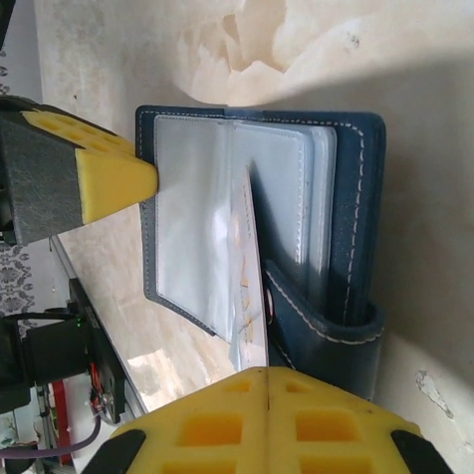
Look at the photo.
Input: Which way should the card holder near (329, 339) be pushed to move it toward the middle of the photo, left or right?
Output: left
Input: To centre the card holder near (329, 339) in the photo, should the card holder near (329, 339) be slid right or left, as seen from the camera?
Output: left
